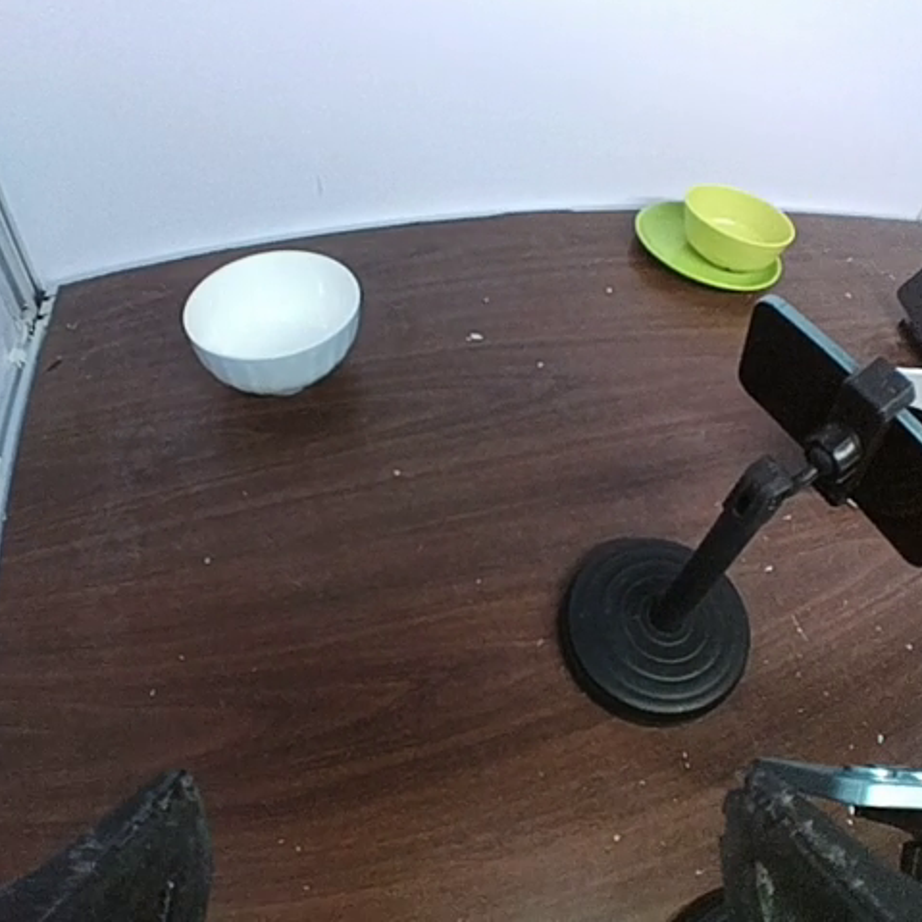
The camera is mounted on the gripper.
Query: how far left-right is the white bowl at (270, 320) relative to the hand
Result: 142 millimetres left to line up with the white bowl.
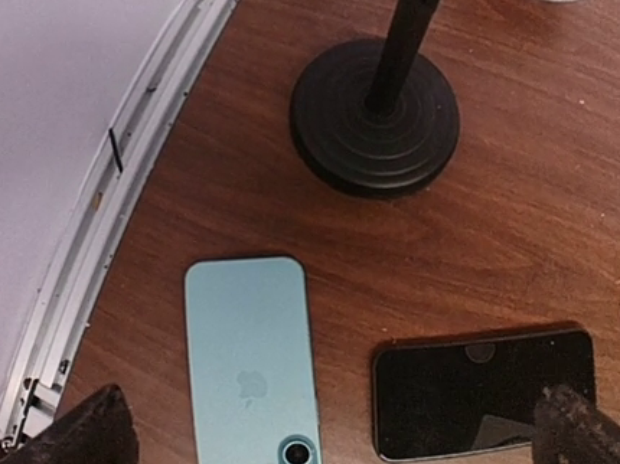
Query: how far left-right is the phone at (251, 365) relative to the hand
Result: 48 millimetres left to line up with the phone at (251, 365).
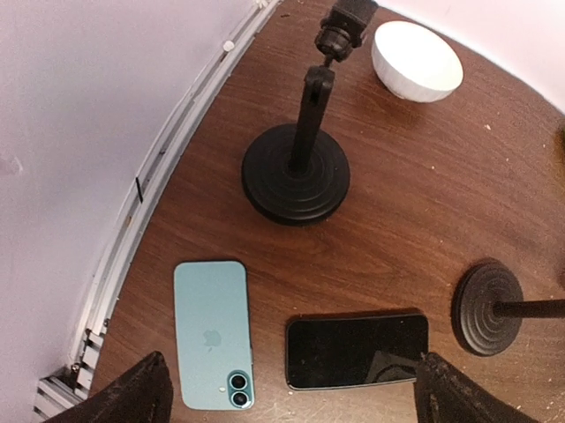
Query: how far left-right is the black stand at (489, 307) relative to the hand
Result: 219 millimetres right to line up with the black stand at (489, 307).
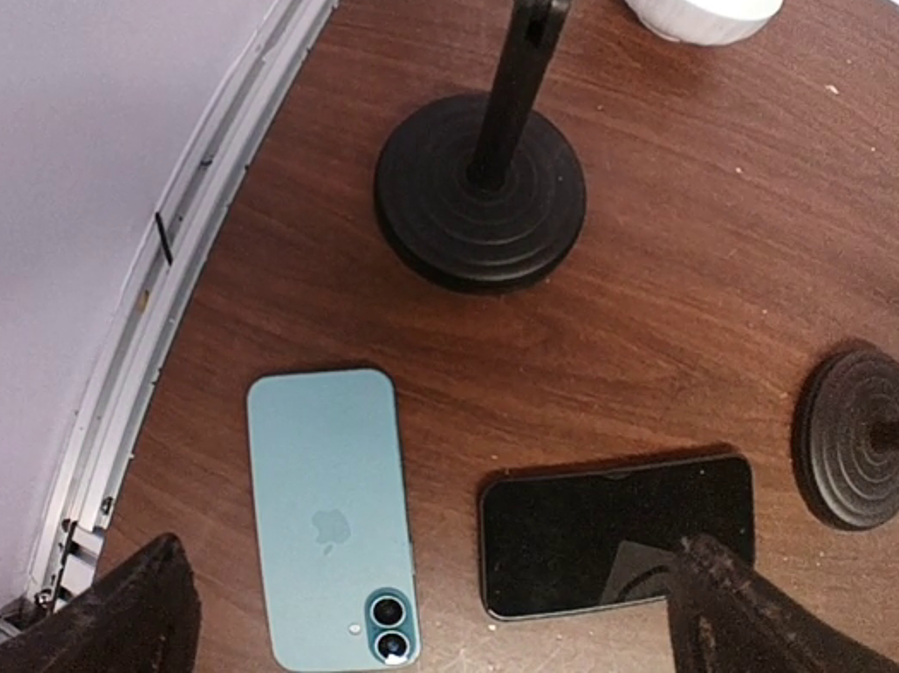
Query: how far left-right is the teal phone at (334, 543) relative to the hand
Result: 46 millimetres left to line up with the teal phone at (334, 543).
